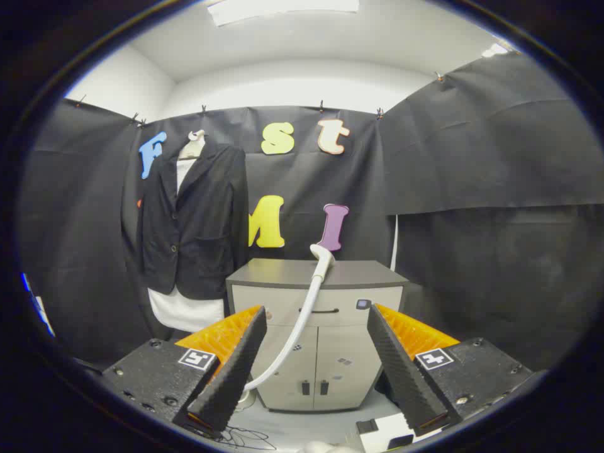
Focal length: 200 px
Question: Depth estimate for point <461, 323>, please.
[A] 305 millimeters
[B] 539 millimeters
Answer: B

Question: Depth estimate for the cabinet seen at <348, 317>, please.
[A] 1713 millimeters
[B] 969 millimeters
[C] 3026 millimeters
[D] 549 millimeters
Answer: D

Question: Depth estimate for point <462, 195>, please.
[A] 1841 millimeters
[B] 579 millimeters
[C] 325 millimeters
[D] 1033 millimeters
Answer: B

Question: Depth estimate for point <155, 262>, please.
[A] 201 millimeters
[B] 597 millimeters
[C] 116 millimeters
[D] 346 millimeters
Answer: B

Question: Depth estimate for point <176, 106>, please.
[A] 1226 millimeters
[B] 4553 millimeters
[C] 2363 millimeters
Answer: A

